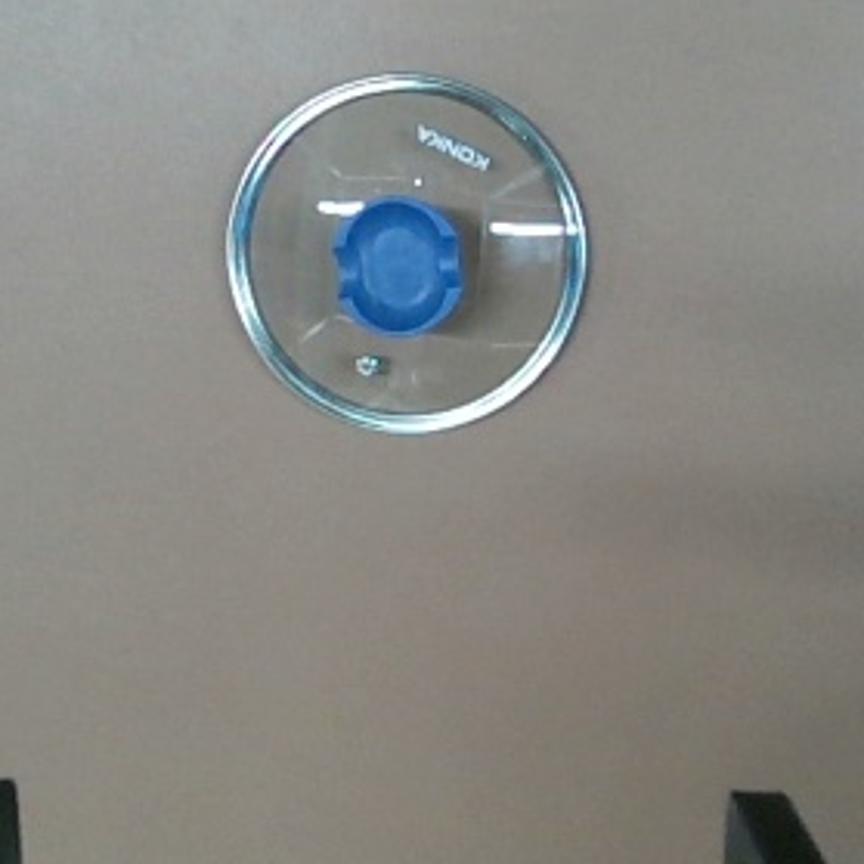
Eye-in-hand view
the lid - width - 173 millimeters.
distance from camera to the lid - 526 millimeters.
